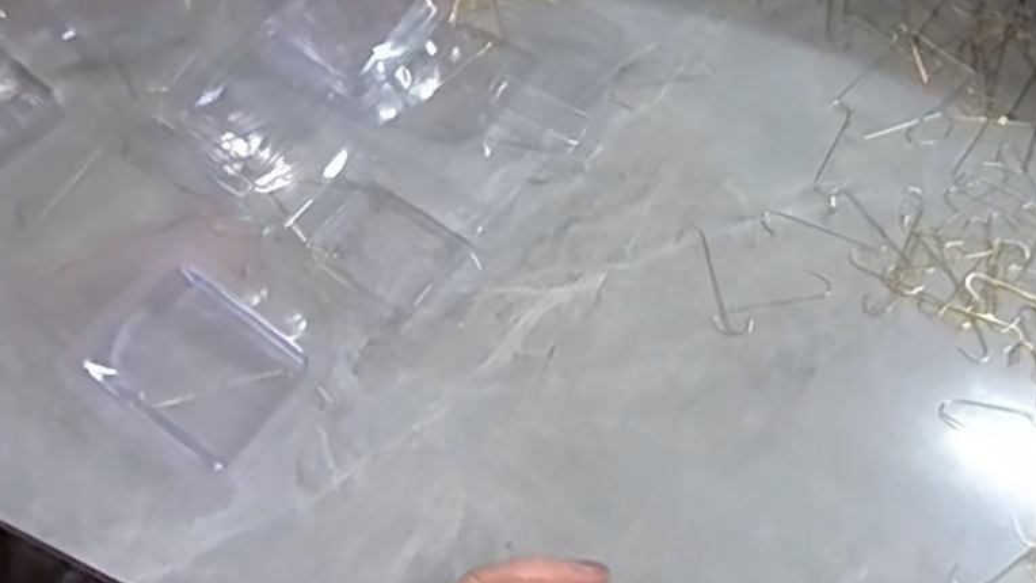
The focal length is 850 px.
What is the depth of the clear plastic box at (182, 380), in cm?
37.6
